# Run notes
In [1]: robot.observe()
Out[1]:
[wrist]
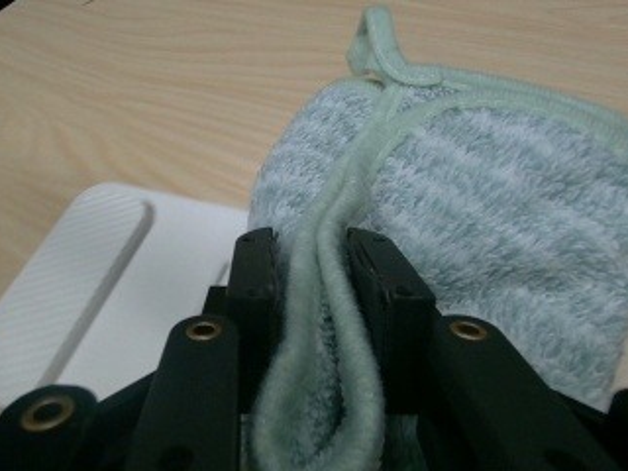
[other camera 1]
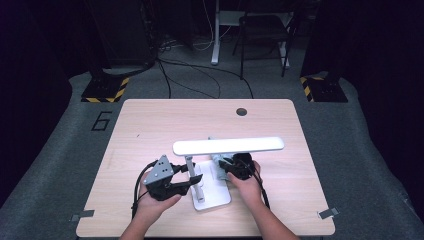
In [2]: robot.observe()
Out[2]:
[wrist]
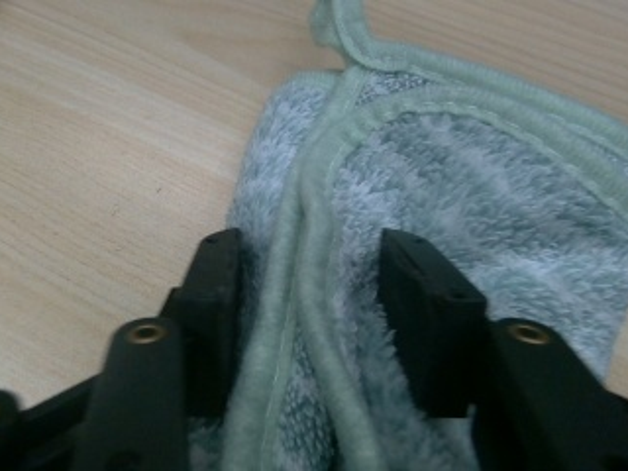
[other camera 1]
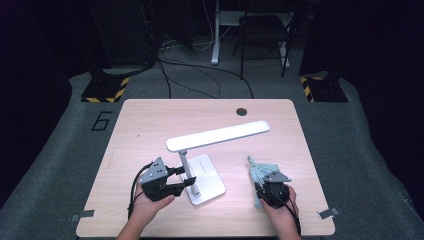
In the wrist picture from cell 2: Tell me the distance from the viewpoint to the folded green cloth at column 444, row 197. 116 millimetres.
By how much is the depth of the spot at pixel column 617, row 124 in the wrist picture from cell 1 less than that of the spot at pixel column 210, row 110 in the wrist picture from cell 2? 30 millimetres.
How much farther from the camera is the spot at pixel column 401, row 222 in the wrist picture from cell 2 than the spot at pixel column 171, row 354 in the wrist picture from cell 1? 49 millimetres.
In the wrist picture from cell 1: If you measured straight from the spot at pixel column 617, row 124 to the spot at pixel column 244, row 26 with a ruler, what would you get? 224 millimetres.
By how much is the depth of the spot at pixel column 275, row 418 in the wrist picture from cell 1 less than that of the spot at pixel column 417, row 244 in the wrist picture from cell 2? 24 millimetres.
